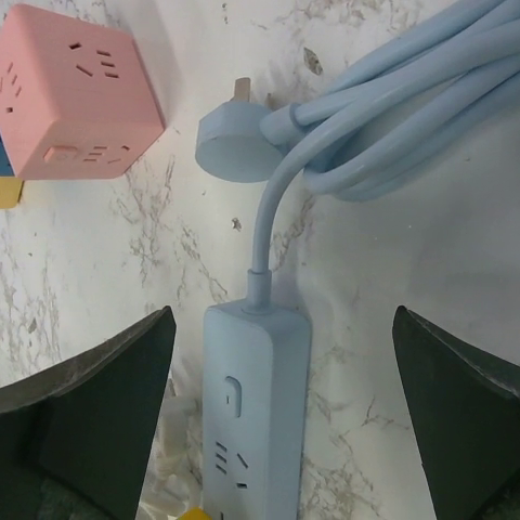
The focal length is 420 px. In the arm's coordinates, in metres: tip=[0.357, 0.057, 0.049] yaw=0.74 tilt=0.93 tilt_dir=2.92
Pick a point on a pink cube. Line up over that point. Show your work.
Pink cube: at (63, 93)
Spot straight below the gripper: (337, 299)
Error right in the picture ≈ -0.110 m
Error up in the picture ≈ 0.090 m
Picture right, in the arm's axes = (cos(yaw), sin(yaw)) = (cos(0.74), sin(0.74)) = (0.738, 0.674)
Picture up, in the arm's axes = (-sin(yaw), cos(yaw)) = (-0.674, 0.738)
Move = error right × picture right + error up × picture up = -0.110 × (0.738, 0.674) + 0.090 × (-0.674, 0.738) = (-0.142, -0.008) m
Goal = tip + move = (0.357, 0.057) + (-0.142, -0.008) = (0.215, 0.049) m
Distance to move = √((-0.142)² + (-0.008)²) = 0.142 m
Already lined up (within 0.02 m)? 0.142 ≥ 0.02, so no
